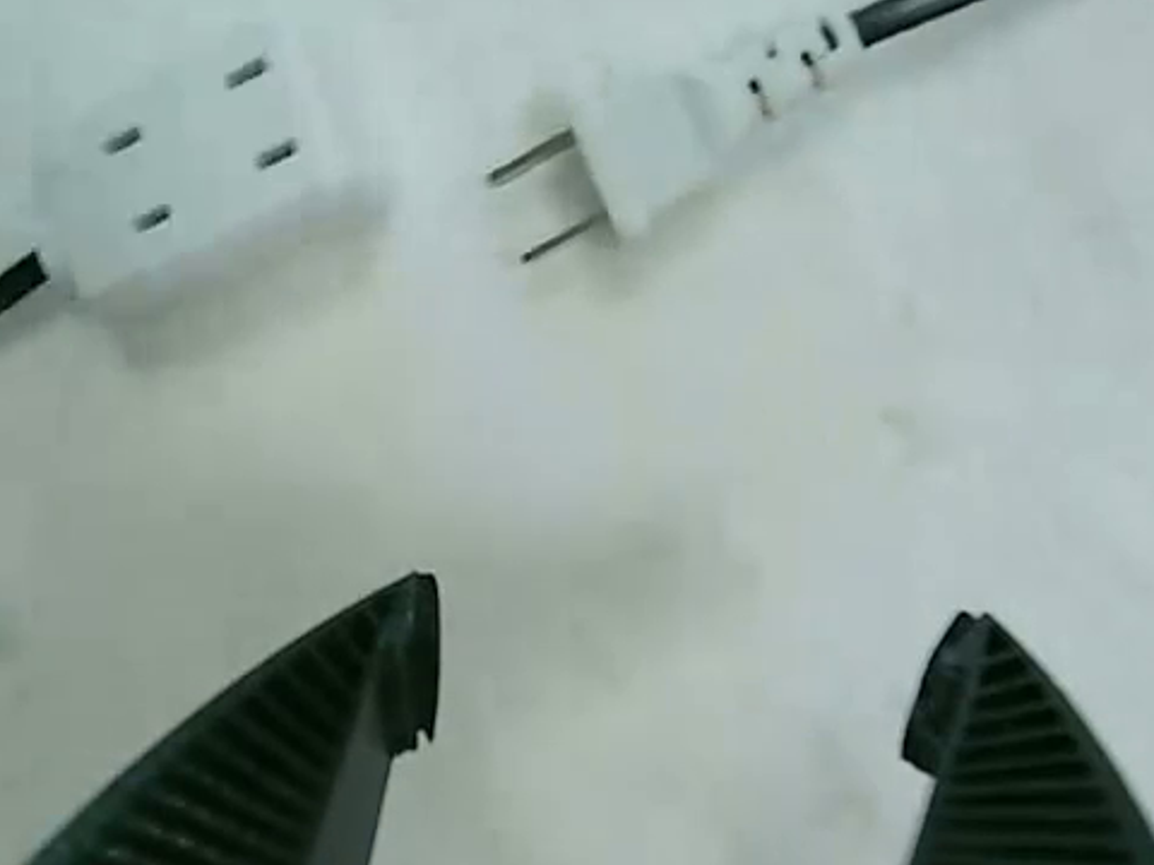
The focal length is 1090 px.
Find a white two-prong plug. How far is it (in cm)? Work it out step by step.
Pixel: (655, 135)
Edge pixels: (633, 68), (715, 180)
Size in the image = √((715 - 633)² + (180 - 68)²) = 139 px
Real size ≈ 2.0 cm
Distance from the camera = focal length × real size / size in the image = 1090 × 2.0 / 139 = 15.7 cm
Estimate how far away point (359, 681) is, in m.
0.115
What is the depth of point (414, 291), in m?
0.176
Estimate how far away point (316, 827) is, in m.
0.094
